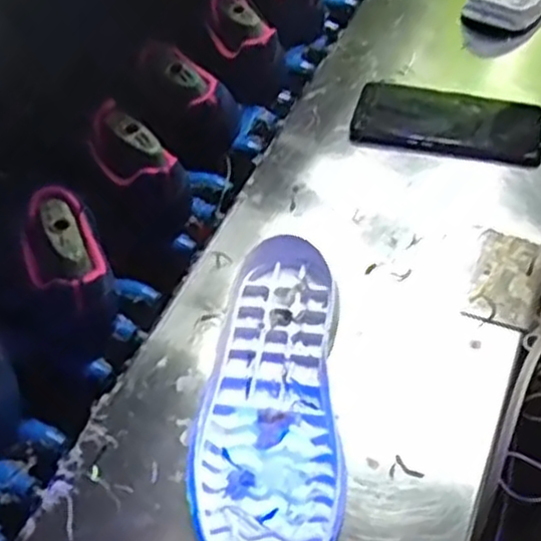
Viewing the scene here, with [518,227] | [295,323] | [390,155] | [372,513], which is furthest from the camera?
[390,155]

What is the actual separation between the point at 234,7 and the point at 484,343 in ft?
1.331

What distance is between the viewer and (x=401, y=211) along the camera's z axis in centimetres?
61.9

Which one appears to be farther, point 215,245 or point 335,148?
point 335,148

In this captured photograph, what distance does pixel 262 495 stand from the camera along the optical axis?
0.451 m

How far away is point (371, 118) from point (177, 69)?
0.177m

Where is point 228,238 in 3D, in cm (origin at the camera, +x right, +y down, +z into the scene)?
(-3.3, -2.5, 60.4)

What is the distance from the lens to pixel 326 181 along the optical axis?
2.115 feet

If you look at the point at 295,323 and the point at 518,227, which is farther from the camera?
the point at 518,227

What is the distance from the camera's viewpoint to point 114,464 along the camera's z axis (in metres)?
0.477

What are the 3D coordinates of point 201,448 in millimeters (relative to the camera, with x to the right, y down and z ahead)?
(-42, 109, 473)

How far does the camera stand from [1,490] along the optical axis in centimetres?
50.3

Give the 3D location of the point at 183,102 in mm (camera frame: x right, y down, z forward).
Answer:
(-76, -146, 683)

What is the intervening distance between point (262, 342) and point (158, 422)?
86 millimetres

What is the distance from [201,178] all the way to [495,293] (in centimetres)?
27.9

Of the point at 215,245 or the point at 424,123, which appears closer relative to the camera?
the point at 215,245

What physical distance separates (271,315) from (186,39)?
1.538 feet

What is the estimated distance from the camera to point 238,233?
1.993ft

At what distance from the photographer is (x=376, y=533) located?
1.447 ft

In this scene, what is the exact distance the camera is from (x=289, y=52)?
2.730 feet

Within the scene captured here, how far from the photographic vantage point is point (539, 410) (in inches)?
21.29

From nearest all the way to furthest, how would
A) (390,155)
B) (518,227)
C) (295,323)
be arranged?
(295,323) → (518,227) → (390,155)

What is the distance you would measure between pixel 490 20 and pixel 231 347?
1.507 feet
